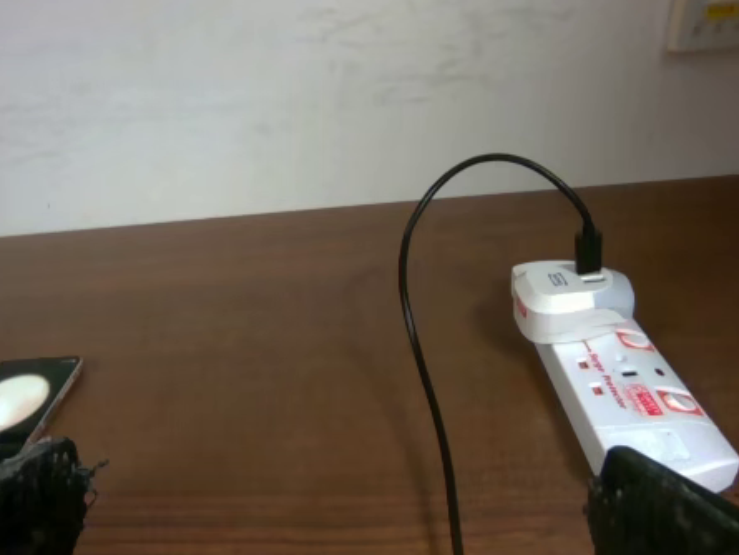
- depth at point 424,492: 28.9 centimetres
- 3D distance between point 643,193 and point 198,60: 49.8 centimetres
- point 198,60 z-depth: 53.9 centimetres
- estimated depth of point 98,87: 54.6 centimetres
